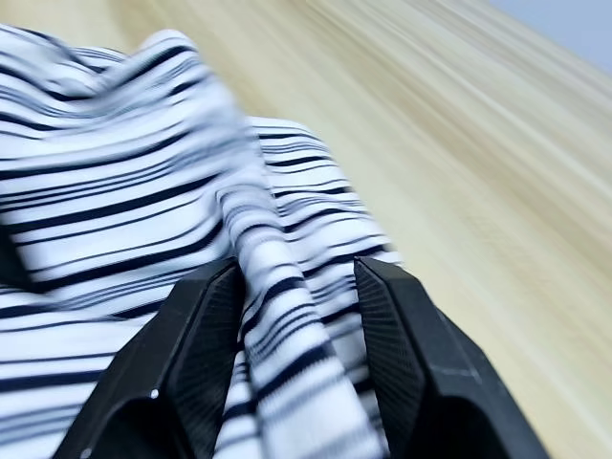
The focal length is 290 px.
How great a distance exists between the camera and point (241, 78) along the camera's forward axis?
7.24 inches

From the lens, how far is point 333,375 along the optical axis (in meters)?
0.07

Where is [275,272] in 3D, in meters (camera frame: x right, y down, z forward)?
(-0.008, 0.007, 0.084)

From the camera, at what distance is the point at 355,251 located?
0.11 meters

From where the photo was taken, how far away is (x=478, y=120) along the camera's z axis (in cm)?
23.3

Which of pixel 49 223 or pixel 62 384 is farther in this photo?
pixel 49 223

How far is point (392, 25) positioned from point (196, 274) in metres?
0.40

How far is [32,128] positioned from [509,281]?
0.702ft

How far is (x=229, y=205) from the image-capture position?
0.339ft

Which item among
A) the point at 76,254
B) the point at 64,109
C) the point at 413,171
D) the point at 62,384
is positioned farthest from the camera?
the point at 413,171

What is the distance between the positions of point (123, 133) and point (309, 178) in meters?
0.08

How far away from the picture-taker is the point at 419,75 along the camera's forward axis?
10.45 inches

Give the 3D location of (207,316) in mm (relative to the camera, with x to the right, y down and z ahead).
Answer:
(-22, 16, 67)

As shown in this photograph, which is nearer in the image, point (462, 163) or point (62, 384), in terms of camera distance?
point (62, 384)

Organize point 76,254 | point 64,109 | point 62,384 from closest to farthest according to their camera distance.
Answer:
point 62,384 < point 76,254 < point 64,109

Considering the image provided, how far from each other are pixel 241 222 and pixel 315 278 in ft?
0.11

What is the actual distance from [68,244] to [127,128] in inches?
2.39

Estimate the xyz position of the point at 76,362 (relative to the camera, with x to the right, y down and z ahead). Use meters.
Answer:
(-0.056, 0.028, 0.071)

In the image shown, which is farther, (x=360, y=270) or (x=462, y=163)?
(x=462, y=163)

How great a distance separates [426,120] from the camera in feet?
0.69

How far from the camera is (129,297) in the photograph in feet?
0.29

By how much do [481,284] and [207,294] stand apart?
11.5 centimetres

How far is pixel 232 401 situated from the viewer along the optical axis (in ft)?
0.24
